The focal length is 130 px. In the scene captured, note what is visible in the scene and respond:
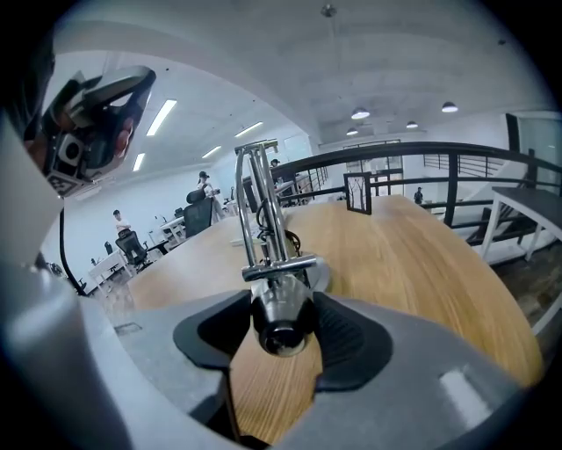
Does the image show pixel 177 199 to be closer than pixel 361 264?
No

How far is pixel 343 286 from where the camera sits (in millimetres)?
226

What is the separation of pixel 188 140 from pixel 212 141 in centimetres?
120.9

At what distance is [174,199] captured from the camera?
502.8 cm

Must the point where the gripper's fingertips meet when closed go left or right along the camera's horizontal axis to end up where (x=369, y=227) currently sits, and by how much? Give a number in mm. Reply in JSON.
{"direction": "right", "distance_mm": 286}

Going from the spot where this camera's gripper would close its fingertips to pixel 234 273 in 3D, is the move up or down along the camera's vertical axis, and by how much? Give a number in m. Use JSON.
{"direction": "down", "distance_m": 0.086}

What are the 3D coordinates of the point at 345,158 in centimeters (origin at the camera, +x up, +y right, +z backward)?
(43.6, 40.9, -75.9)

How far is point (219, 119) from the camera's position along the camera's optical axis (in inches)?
150.72

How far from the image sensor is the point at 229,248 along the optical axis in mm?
529

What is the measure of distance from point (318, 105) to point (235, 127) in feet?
11.60

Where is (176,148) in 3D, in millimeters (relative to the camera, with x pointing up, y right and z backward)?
(3398, -4698, -4430)

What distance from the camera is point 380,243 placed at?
0.978ft

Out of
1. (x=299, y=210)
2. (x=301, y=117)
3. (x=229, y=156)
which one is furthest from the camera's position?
(x=229, y=156)

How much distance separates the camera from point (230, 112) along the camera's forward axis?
3702 mm

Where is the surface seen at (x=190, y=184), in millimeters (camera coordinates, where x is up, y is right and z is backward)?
(2114, -4632, -5776)

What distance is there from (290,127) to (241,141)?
237.5 centimetres

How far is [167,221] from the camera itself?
468.2 centimetres

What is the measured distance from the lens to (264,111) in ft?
13.79

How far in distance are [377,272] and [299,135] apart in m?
5.74

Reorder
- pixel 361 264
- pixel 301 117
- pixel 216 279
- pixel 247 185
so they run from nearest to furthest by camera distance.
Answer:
1. pixel 361 264
2. pixel 216 279
3. pixel 247 185
4. pixel 301 117

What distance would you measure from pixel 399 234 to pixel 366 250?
0.12 metres

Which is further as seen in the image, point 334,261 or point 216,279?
point 216,279

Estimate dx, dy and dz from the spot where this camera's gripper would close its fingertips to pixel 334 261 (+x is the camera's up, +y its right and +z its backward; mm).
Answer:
(-32, 130, -190)

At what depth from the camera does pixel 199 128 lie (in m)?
3.94

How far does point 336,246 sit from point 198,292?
1.322ft

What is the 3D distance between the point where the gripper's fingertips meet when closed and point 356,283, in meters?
0.19

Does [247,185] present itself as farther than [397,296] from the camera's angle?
Yes
